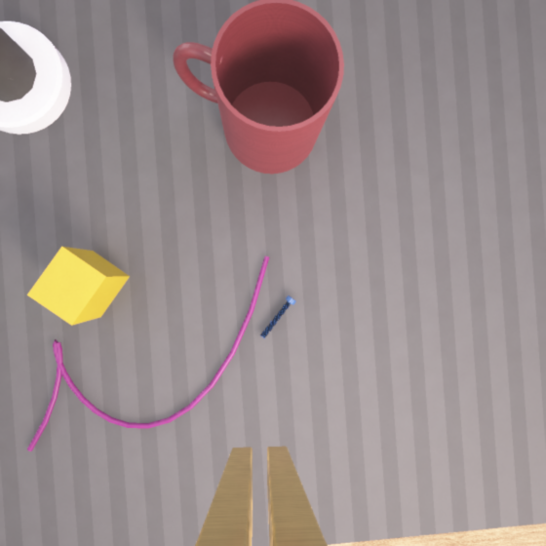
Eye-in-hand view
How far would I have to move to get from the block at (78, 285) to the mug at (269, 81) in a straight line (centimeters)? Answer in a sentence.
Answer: The distance from the block at (78, 285) to the mug at (269, 81) is 24.0 cm.
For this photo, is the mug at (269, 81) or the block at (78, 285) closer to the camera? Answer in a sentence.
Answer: The mug at (269, 81) and the block at (78, 285) differ in depth, and the closer of them is the block.
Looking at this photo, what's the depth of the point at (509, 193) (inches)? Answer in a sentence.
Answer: From where the picture was taken, the point at (509, 193) is about 15.4 in away.
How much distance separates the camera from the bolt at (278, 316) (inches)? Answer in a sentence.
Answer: From the viewpoint of this photo, the bolt at (278, 316) is 14.8 in away.
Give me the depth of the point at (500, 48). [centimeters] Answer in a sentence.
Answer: The camera is separated from the point at (500, 48) by 39.2 cm.
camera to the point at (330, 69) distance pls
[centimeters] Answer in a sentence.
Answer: Along the camera's viewing axis, the point at (330, 69) is 29.6 cm out.
